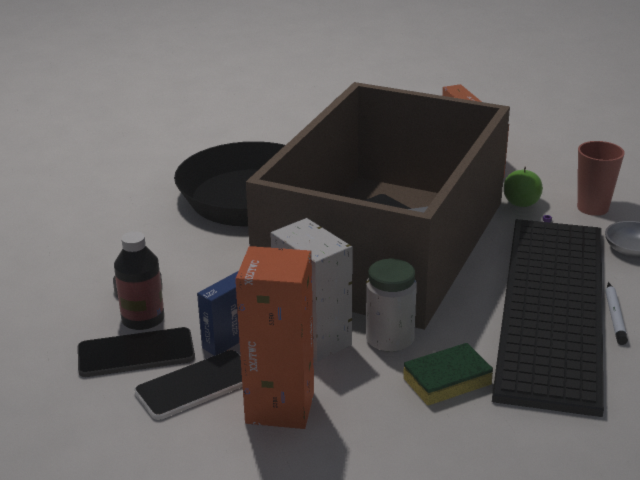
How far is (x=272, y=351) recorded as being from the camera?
3.712 feet

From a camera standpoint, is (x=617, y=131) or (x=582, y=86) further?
(x=582, y=86)

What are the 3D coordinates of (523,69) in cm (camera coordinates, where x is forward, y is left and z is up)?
(214.6, -43.2, 36.2)

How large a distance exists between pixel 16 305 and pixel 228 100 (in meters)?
0.754

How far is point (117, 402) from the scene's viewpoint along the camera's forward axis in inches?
48.41

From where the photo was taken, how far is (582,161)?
156.9 cm

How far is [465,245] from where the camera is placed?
1471mm

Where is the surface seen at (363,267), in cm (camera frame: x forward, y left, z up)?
(134.2, -5.8, -3.7)

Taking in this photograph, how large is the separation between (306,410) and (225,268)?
36.4 centimetres

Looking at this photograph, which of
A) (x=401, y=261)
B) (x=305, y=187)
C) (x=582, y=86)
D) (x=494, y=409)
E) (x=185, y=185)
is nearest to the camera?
(x=494, y=409)

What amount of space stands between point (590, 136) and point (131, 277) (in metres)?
0.951

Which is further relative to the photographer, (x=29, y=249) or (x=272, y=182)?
(x=29, y=249)

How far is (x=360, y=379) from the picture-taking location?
49.68 inches

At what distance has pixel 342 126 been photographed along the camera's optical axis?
5.274 feet

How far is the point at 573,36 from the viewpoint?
2.316 meters

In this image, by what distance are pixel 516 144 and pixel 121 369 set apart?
89.0 cm

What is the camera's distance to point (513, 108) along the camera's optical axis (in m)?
1.971
